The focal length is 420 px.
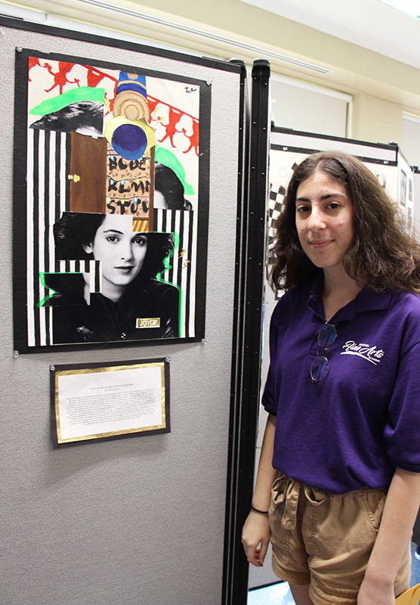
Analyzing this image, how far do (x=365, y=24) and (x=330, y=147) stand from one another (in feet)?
7.24

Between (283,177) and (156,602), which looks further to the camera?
(283,177)

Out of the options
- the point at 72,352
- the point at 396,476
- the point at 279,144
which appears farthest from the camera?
the point at 279,144

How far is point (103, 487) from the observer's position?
0.98m

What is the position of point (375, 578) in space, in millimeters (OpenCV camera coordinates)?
(304, 504, 764)

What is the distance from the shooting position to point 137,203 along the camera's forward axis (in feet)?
3.06

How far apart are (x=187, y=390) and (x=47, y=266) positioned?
438 millimetres

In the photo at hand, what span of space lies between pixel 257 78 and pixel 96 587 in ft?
4.21

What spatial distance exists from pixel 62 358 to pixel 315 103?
337 centimetres

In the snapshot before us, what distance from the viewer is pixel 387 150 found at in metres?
1.54

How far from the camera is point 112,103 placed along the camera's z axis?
2.94ft

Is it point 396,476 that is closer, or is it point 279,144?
point 396,476

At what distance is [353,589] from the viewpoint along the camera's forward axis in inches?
31.9

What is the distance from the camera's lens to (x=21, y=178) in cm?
85

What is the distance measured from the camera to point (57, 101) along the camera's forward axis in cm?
86

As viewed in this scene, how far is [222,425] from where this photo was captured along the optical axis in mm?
1082

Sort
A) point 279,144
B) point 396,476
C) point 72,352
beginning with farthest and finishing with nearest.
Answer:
point 279,144, point 72,352, point 396,476

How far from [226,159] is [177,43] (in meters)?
2.27

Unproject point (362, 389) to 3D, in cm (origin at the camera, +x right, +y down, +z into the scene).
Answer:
(29, 16, 79)

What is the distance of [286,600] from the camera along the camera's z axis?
1534mm

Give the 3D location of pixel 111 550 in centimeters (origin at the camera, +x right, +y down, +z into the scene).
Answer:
(-23, 59, 99)

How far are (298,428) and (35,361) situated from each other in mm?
580

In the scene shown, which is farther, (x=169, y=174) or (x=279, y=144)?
(x=279, y=144)
